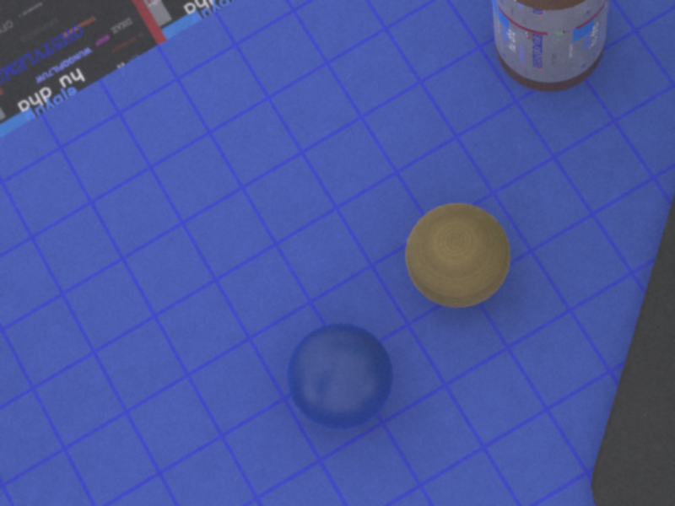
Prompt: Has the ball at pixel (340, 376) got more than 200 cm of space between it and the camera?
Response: No.

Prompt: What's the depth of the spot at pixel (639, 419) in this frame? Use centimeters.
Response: 83 cm or so.

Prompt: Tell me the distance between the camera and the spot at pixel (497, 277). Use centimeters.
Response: 83 cm or so.

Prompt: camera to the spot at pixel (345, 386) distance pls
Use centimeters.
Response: Looks like 81 cm.

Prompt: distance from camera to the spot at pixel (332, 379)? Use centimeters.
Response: Close to 81 cm.

